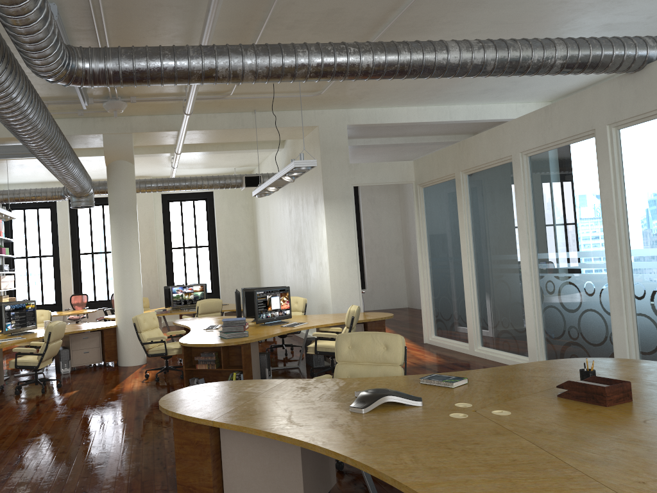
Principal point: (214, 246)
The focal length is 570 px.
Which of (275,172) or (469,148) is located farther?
(275,172)

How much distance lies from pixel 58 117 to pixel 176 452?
743 cm

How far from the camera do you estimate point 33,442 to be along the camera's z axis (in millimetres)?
5868

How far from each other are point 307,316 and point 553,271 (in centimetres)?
370

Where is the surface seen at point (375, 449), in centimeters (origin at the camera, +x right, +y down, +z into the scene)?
(79, 100, 282)

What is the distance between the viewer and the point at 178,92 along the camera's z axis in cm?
890

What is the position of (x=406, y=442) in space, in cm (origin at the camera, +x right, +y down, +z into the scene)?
(97, 99, 288)

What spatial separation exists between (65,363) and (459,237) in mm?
7016

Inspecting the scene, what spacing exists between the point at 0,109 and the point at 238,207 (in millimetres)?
12124

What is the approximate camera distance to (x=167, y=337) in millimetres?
9250

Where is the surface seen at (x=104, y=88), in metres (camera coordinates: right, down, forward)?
(-1.65, -2.35, 8.47)

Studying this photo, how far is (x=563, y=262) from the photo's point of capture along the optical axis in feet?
23.3

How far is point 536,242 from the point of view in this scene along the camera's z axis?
755cm

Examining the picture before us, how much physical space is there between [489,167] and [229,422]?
6.74m

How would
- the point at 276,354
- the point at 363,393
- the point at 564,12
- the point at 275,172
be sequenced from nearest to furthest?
1. the point at 363,393
2. the point at 564,12
3. the point at 276,354
4. the point at 275,172

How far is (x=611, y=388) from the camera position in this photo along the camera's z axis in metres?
3.28

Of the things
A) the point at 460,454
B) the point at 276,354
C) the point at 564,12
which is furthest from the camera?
the point at 276,354

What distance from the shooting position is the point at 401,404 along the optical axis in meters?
3.62

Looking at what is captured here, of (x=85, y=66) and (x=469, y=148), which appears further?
(x=469, y=148)

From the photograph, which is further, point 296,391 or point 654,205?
point 654,205

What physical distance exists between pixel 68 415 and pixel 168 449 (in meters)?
2.06

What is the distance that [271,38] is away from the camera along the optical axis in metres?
7.01

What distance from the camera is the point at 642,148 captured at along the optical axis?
19.2ft
